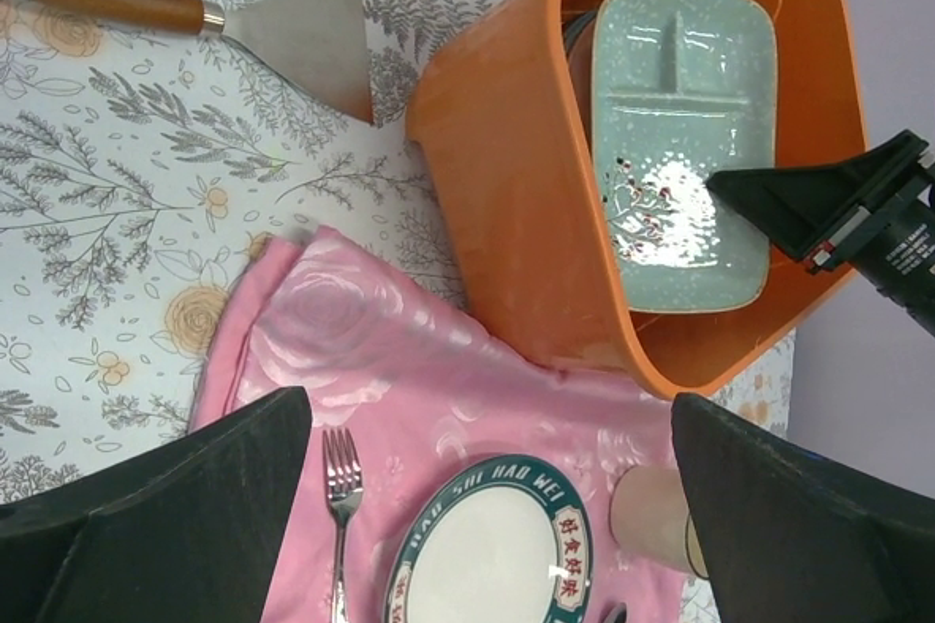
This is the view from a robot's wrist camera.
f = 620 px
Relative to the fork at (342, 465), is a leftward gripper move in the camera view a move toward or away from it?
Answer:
toward
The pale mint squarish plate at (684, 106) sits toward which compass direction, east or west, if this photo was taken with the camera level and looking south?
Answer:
west
